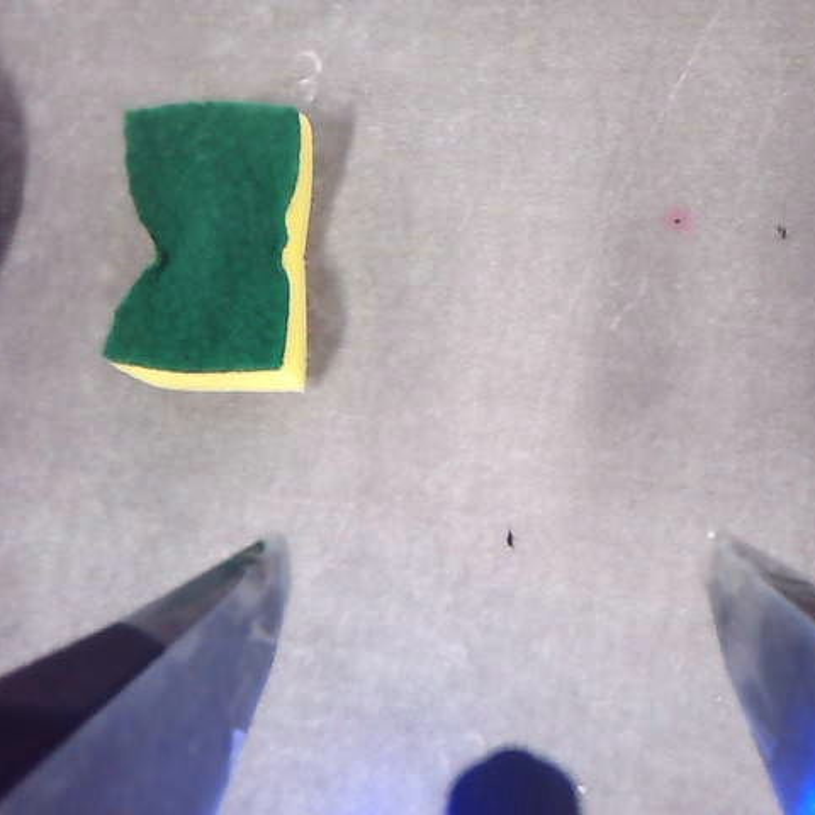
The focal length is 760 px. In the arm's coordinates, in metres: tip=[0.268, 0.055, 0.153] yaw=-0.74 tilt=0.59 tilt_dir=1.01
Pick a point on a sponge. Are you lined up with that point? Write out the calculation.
Sponge: at (221, 170)
Where the gripper would land: (544, 561)
Error right in the picture ≈ -0.117 m
Error up in the picture ≈ 0.140 m
Picture right, in the arm's axes = (cos(yaw), sin(yaw)) = (cos(-0.74), sin(-0.74)) = (0.738, -0.674)
Picture up, in the arm's axes = (-sin(yaw), cos(yaw)) = (0.674, 0.738)
Move = error right × picture right + error up × picture up = -0.117 × (0.738, -0.674) + 0.140 × (0.674, 0.738) = (0.008, 0.182) m
New position = tip + move = (0.268, 0.055) + (0.008, 0.182) = (0.276, 0.237) m
Length of the move = √(0.008² + 0.182²) = 0.182 m
Lined up (within 0.02 m)? 0.182 ≥ 0.02, so no
